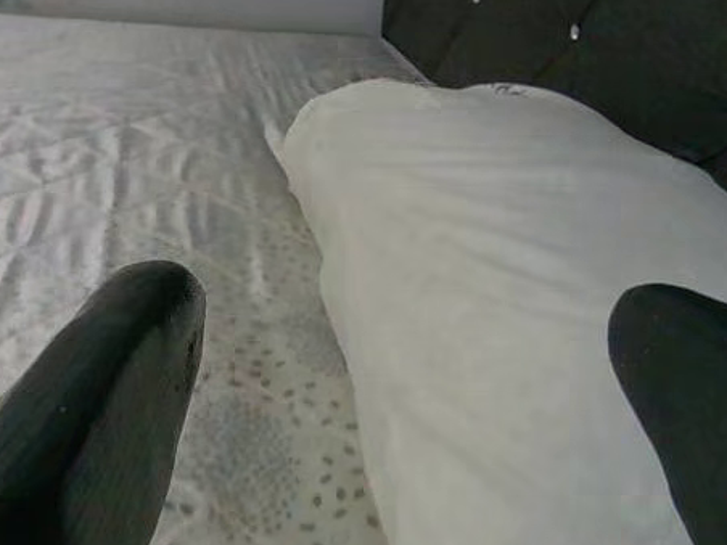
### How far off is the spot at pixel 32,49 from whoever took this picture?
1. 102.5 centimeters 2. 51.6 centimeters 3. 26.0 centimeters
1

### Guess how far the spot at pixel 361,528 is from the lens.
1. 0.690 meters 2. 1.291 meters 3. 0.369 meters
3

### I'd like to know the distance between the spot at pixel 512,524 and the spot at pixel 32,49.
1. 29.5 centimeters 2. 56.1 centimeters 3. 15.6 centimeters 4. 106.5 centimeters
4

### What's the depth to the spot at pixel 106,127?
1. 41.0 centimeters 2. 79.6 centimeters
2

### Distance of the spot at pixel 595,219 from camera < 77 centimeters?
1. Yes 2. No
1

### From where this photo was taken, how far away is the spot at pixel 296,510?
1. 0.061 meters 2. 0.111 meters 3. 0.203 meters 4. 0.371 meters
4

